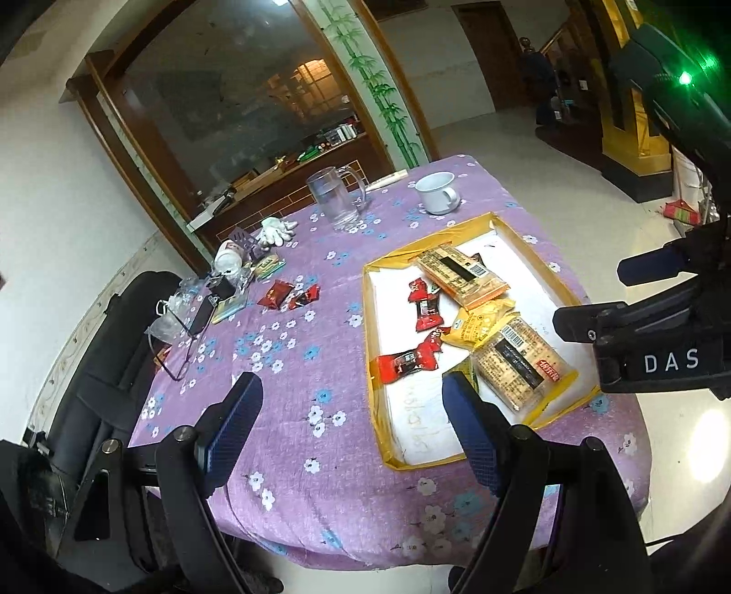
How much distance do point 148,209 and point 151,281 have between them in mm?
484

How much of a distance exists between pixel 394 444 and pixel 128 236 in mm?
2094

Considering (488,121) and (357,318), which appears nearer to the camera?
(357,318)

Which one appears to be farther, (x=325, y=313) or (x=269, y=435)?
(x=325, y=313)

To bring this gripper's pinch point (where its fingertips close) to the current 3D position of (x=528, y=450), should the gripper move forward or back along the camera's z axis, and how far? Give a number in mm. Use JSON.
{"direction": "back", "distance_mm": 68}

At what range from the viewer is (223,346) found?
21.24 inches

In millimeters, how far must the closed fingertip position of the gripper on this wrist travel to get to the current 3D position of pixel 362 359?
237

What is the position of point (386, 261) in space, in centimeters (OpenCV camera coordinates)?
(5.4, -6.1, 43.6)

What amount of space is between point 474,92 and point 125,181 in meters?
4.45

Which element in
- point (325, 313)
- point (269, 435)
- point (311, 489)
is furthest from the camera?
point (325, 313)

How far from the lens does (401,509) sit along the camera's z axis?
203 millimetres

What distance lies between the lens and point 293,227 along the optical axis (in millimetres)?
801

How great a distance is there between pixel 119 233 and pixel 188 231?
0.54 m

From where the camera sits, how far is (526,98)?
9.544 ft

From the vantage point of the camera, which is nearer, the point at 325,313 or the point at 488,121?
the point at 325,313

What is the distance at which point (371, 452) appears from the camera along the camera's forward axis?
0.867ft

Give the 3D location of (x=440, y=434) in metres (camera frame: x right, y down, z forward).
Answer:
(0.087, 0.133, 0.244)

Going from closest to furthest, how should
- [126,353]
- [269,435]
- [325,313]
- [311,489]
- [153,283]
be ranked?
[311,489], [269,435], [325,313], [126,353], [153,283]

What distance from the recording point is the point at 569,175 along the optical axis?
5.135 ft

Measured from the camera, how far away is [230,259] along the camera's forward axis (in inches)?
29.15

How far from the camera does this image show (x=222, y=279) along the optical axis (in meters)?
0.68

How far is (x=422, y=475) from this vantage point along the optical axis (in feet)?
0.73

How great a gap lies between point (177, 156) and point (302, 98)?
2.899ft

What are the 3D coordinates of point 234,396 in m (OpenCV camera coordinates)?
(-0.044, 0.037, 0.095)

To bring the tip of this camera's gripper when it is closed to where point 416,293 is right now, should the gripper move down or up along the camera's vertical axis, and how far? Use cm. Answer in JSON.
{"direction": "up", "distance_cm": 4.4}

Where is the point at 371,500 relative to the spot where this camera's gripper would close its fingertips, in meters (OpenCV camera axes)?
(0.019, 0.160, 0.090)

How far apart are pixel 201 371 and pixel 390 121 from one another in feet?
4.56
